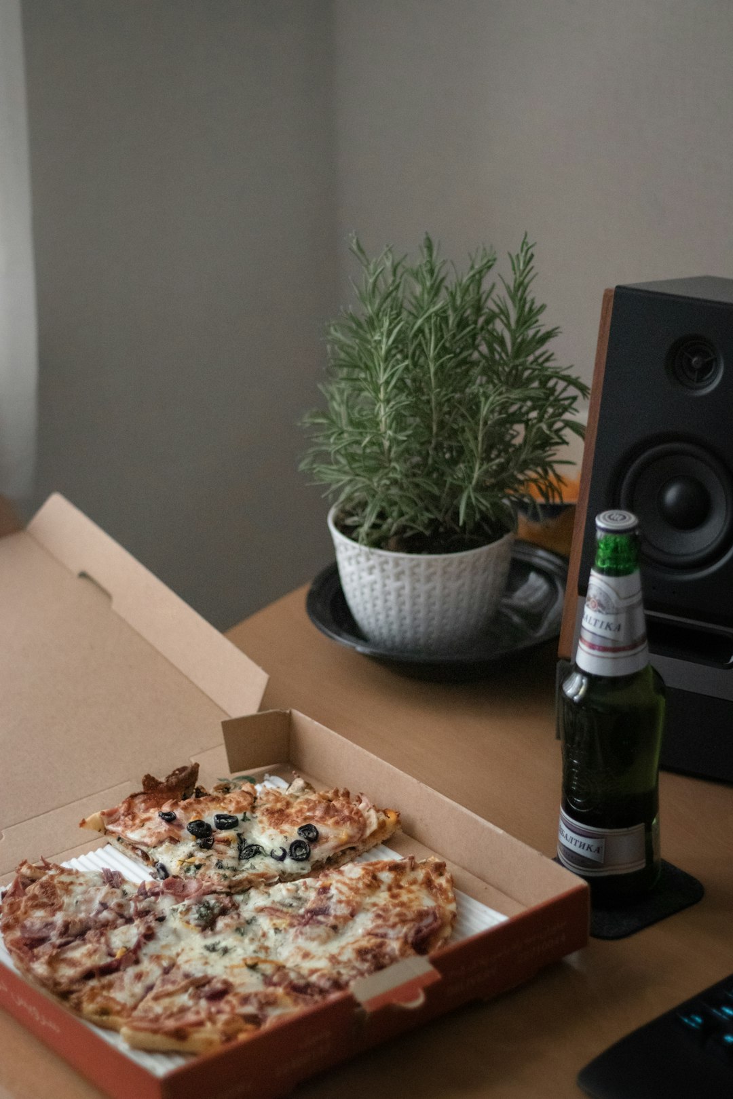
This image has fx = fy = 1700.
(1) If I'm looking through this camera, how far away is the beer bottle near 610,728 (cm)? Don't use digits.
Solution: one hundred three centimetres
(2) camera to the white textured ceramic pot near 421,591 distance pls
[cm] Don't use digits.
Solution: one hundred twenty-eight centimetres
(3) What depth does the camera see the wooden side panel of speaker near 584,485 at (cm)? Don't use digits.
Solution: one hundred twenty-one centimetres
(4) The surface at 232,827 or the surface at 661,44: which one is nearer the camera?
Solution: the surface at 232,827
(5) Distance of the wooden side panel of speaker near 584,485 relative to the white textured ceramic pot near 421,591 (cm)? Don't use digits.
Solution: sixteen centimetres
